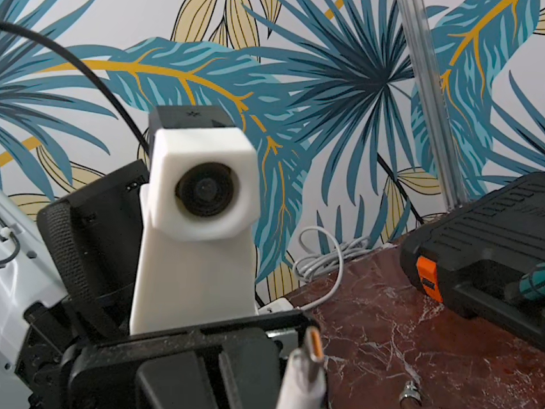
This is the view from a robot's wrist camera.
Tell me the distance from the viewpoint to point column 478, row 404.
That's 17.2 in.

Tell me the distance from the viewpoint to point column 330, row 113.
That's 31.8 in.

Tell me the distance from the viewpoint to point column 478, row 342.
That's 20.1 in.

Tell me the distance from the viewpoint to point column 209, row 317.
That's 7.1 in.

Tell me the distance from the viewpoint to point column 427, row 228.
That's 24.7 in.

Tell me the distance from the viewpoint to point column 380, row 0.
That's 31.5 in.

